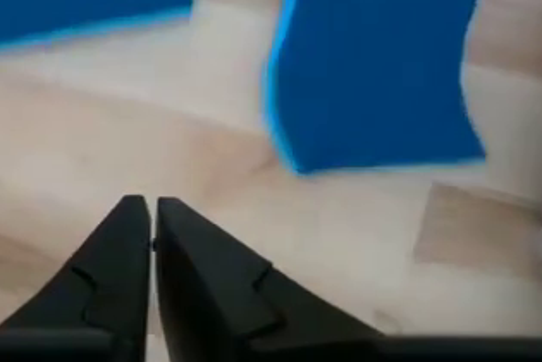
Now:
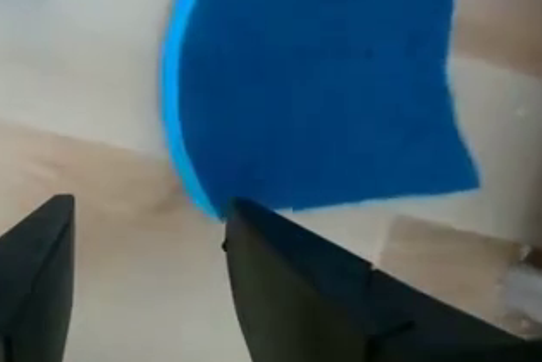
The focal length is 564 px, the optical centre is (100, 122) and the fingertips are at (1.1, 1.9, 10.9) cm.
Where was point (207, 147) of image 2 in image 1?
[293, 127]
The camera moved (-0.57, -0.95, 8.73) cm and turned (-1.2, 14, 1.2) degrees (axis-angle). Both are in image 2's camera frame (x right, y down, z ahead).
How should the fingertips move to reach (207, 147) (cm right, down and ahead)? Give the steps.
In image 1: (293, 127)
Lens distortion: small
Without the rotation = (293, 127) rotated by (1.2, -14, -1.2) degrees = (148, 113)
Shift in x = 148 − 207 = -59 px
Pixels from centre = 148 − 100 = 48 px
Depth = (focal length × move right − pixels from centre × move ahead) ÷ shift = (564 × (-0.57) − 48 × 8.73) ÷ (-59) = (-321.48 − 419.04) ÷ (-59) = -740.52 ÷ (-59) = 12.6 cm
Right of the camera = (x − centre x) × depth ÷ focal length = (207 − 100) × 12.6 ÷ 564 = 2.4 cm
Down from the camera = (y − centre y) × depth ÷ focal length = (147 − 122) × 12.6 ÷ 564 = 0.6 cm
Offset = (right, down, depth) − fingertips = (2.4, 0.6, 12.6) − (1.1, 1.9, 10.9) = (1.3, -1.3, 1.7) cm
Would the fingertips close on that exact spot? no
